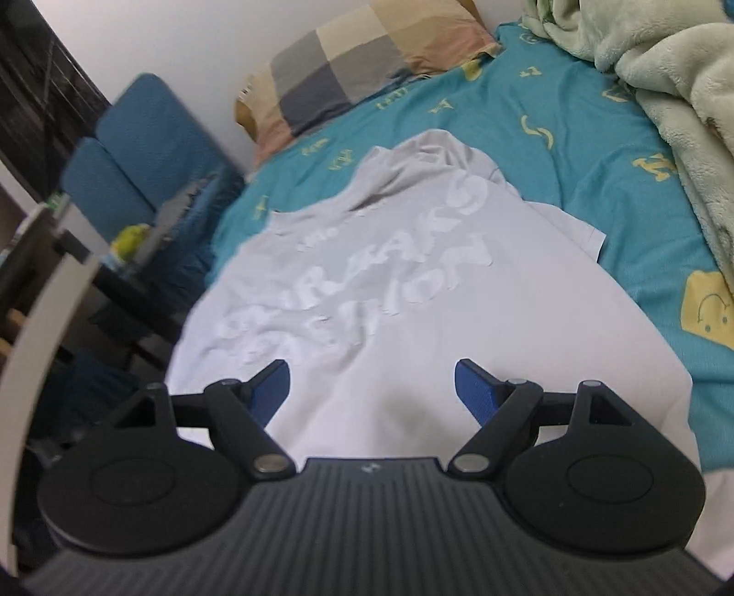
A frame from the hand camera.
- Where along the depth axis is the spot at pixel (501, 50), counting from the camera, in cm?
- approx. 60.1 centimetres
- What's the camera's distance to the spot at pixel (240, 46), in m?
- approx. 0.905 metres
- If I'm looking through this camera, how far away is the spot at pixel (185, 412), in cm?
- approx. 7.9 centimetres
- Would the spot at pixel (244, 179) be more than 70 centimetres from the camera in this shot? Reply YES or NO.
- YES
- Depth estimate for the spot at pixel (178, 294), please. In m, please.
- approx. 1.015 metres
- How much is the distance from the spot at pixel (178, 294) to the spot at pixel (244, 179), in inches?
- approx. 21.4 inches
